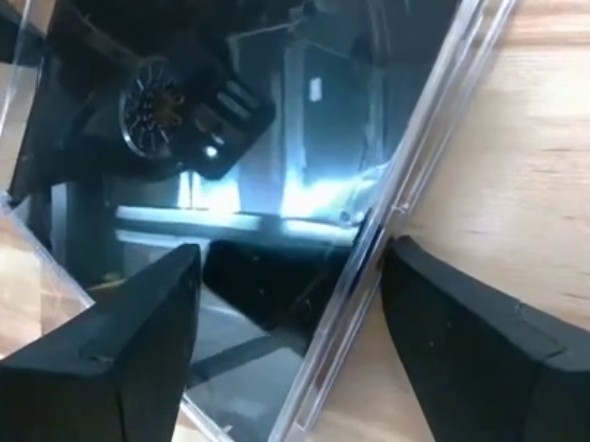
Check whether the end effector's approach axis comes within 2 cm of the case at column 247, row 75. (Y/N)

N.

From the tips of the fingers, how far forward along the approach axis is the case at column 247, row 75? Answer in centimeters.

About 1.5 cm along the axis.

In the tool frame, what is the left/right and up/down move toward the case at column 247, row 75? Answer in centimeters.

Move the gripper 1.2 cm left and 3.9 cm up.

